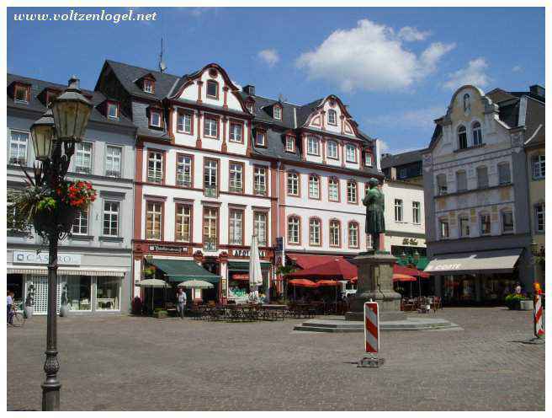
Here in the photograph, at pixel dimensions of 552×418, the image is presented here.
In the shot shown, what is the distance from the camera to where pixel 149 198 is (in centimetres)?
3838

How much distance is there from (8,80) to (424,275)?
86.3ft

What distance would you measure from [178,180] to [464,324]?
20.8 m

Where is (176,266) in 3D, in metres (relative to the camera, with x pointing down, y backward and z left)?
(3.29, -37.56, 5.69)

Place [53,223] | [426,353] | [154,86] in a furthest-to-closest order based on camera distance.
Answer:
[154,86] > [426,353] > [53,223]

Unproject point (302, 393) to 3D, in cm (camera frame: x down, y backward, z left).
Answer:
(268, -956, -38)

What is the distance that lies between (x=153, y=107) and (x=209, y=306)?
1460 cm

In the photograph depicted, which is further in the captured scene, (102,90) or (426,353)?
(102,90)

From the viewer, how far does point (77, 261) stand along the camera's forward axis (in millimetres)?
35625

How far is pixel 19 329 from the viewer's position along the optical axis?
81.3 ft

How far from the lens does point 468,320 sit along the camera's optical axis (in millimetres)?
26453

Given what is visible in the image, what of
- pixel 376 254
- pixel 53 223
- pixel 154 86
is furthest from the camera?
pixel 154 86

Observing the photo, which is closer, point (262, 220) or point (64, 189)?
point (64, 189)

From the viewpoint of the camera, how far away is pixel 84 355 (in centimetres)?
1545

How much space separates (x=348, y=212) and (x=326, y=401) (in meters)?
39.4

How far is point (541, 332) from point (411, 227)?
3718cm

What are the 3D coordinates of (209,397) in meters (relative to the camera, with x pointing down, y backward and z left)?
(2.70, -9.44, 0.95)

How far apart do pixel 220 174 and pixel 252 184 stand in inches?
98.2

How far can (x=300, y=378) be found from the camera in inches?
436

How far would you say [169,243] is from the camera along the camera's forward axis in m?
38.7

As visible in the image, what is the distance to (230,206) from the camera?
41.7m

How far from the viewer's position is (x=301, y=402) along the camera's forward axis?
29.2 ft

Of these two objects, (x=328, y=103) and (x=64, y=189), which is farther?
(x=328, y=103)
